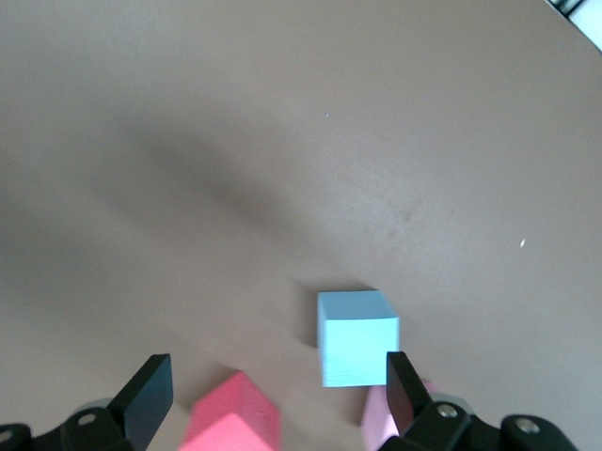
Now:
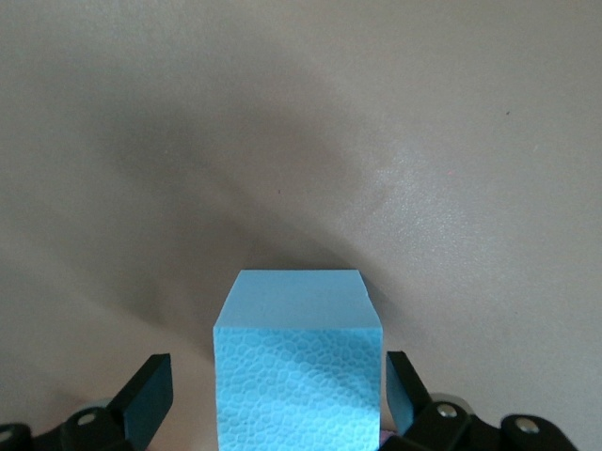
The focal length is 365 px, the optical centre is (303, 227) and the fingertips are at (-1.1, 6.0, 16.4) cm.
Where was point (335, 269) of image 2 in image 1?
[363, 290]
